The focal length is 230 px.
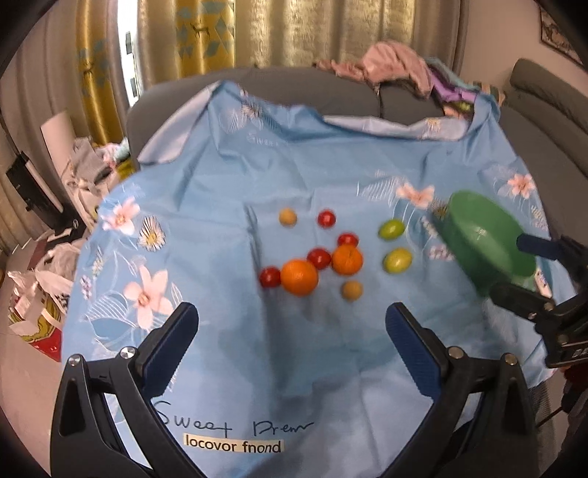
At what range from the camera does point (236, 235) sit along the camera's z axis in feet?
0.972

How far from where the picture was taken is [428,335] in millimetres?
75

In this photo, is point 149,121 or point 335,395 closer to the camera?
point 335,395

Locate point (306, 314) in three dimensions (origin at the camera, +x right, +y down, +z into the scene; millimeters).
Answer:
(13, 87, 255)

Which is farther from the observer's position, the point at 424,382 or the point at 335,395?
the point at 335,395

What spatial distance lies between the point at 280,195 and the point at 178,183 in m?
0.215

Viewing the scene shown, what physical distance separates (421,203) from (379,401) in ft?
1.065

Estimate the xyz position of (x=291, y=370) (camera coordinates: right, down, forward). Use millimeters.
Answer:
(-3, 132, 202)

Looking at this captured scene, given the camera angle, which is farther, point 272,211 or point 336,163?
point 336,163

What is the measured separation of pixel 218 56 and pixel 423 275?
3.453 feet

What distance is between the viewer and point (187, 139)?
1.656ft

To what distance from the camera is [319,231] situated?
349mm

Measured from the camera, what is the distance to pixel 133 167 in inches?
19.95

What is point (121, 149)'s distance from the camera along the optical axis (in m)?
0.484

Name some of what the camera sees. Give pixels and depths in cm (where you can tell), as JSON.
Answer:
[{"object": "grey sofa", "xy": [279, 88], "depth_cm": 50.7}, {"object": "bowl", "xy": [485, 239], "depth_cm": 33.0}, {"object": "blue flowered cloth", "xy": [221, 191]}]

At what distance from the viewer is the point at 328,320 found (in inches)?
9.89

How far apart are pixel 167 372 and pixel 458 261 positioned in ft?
1.148

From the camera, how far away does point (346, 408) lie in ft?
0.530
